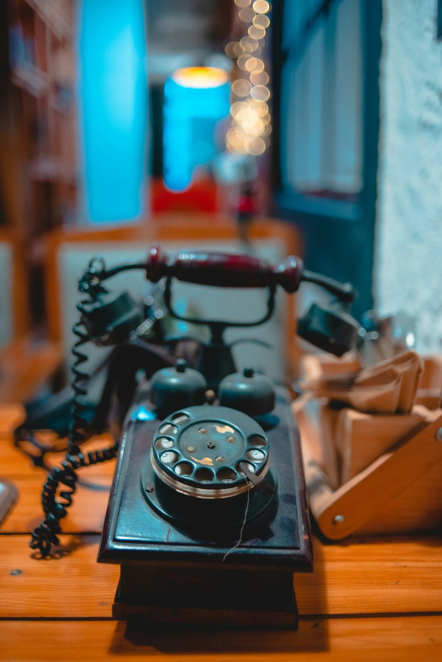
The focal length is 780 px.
Which one is more in the foreground, the vintage rotary telephone at (197, 453) or the red wooden handset grip at (223, 269)?
Answer:
Should be the vintage rotary telephone.
which is deeper the spot at pixel (212, 548) or the black phone cord at (70, 459)
Answer:
The black phone cord at (70, 459) is further.
Is the spot at pixel (94, 311) nearer the camera than the spot at pixel (171, 568), or is it the reverse?
Answer:
That would be the spot at pixel (171, 568).
What depth does the camera see the spot at pixel (439, 95) at?
Answer:
That's 79.3 centimetres.
Could you tell me how far apart the black phone cord at (70, 459) and the vintage rotary telephone at (197, 453) really are?
Answer:
Looks like 14.5 centimetres.
